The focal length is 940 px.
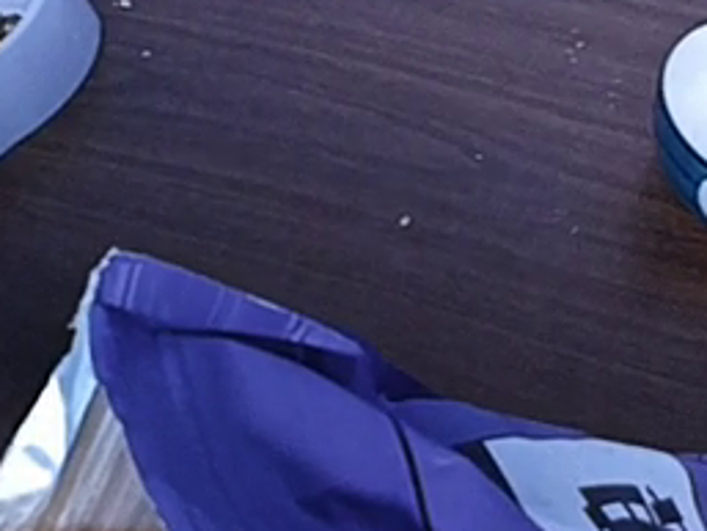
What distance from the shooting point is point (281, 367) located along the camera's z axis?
0.393ft

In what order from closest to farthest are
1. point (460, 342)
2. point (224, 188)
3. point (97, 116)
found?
1. point (460, 342)
2. point (224, 188)
3. point (97, 116)

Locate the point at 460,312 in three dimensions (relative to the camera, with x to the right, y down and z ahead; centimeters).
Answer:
(4.8, 2.1, 41.8)

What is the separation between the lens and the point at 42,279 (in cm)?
45.5

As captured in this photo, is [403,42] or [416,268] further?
[403,42]

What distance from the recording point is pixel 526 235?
437 mm

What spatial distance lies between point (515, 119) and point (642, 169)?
0.230 feet

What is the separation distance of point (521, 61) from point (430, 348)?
184 mm

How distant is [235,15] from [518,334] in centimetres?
26.9

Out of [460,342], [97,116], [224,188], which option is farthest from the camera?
[97,116]

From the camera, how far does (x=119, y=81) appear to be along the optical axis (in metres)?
0.53

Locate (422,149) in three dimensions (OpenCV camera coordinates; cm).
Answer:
(3.5, -5.9, 47.2)

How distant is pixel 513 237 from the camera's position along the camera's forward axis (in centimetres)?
43.7

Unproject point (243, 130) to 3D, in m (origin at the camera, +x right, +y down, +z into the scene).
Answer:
(-0.058, -0.072, 0.493)

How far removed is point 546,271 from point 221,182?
0.555 ft

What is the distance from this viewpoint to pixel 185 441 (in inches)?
3.99

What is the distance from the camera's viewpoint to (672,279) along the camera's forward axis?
1.362 feet

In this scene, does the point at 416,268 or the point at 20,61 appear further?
the point at 20,61

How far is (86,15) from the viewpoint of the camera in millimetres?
544

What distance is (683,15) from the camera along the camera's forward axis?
512mm

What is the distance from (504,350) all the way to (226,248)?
14.3 cm

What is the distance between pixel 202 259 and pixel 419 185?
11.2 centimetres

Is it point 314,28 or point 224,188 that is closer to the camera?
point 224,188
